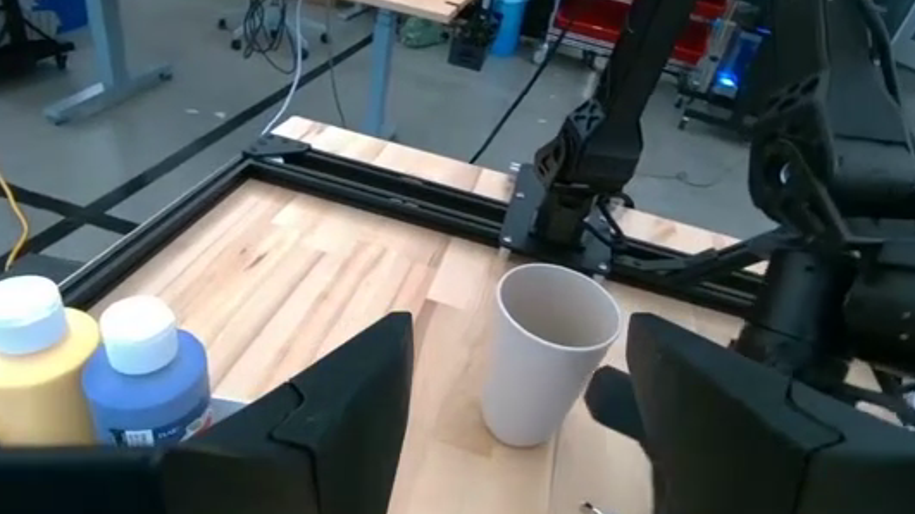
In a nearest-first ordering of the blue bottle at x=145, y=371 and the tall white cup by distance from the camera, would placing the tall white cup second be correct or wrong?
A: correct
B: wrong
A
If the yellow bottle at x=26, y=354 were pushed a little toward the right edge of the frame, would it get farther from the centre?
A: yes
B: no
B
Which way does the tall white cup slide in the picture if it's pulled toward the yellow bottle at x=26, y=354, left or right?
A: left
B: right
A
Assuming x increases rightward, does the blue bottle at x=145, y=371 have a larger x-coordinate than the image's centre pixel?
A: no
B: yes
A
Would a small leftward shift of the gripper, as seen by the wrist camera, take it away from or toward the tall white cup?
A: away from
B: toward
A
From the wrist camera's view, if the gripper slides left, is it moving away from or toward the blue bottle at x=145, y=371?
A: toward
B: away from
A
